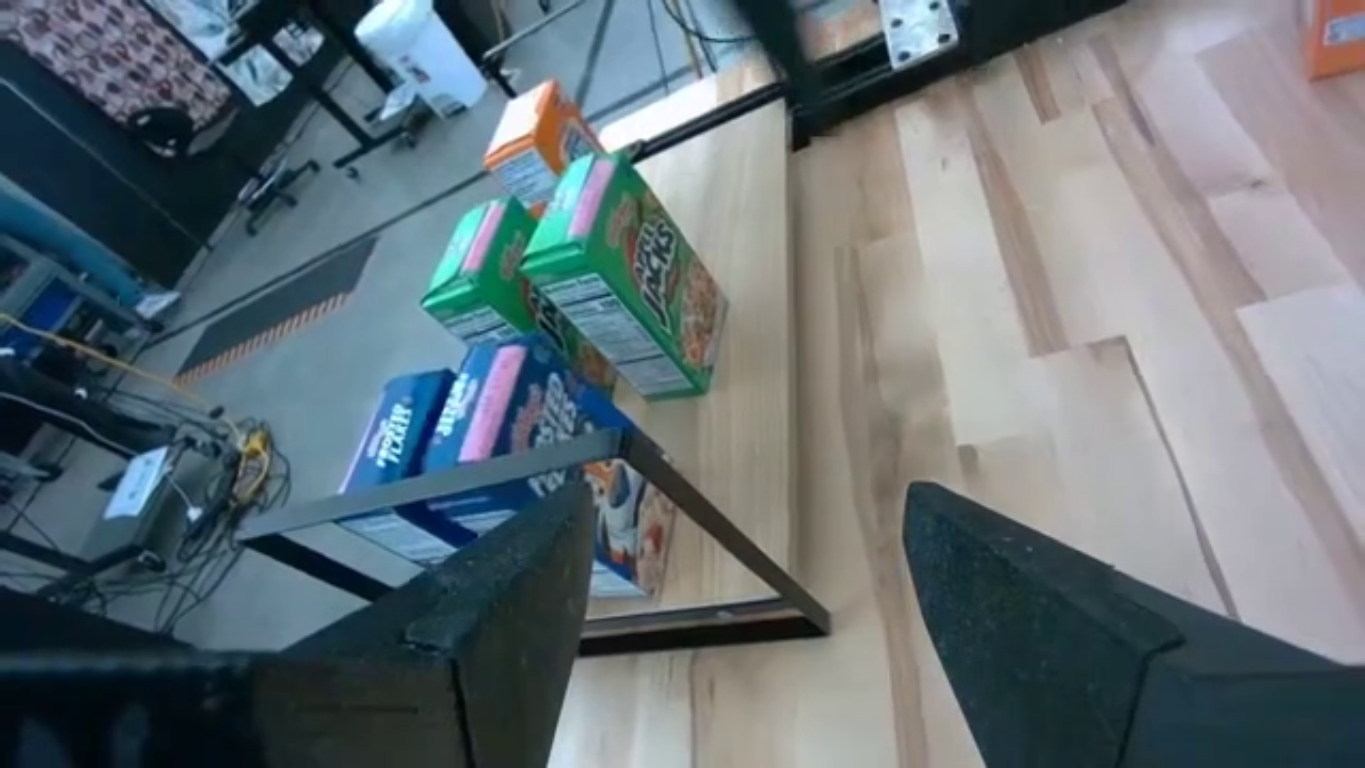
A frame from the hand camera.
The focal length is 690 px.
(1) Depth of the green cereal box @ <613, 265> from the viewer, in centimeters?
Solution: Roughly 33.4cm.
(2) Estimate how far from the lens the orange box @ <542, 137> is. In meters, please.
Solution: Somewhere near 0.434m.
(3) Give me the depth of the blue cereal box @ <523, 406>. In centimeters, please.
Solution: Somewhere near 27.6cm.
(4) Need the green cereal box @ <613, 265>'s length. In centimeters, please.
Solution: It measures roughly 12.8cm.
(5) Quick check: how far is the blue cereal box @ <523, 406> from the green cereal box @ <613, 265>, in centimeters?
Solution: Estimated: 9.3cm.
